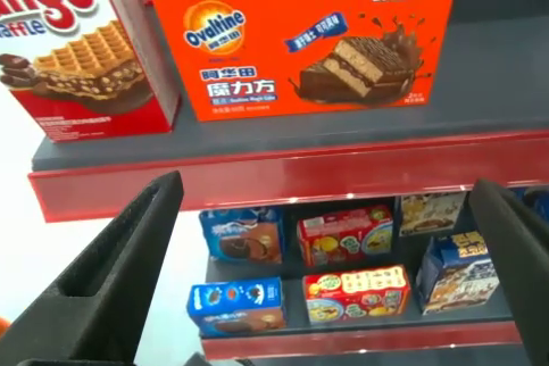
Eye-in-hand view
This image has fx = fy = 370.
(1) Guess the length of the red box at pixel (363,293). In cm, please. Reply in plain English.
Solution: I make the red box at pixel (363,293) about 14.3 centimetres.
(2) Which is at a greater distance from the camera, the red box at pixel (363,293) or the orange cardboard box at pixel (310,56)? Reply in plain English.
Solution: That would be the red box.
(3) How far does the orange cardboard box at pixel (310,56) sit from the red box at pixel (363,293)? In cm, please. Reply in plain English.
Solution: They're about 36.2 centimetres apart.
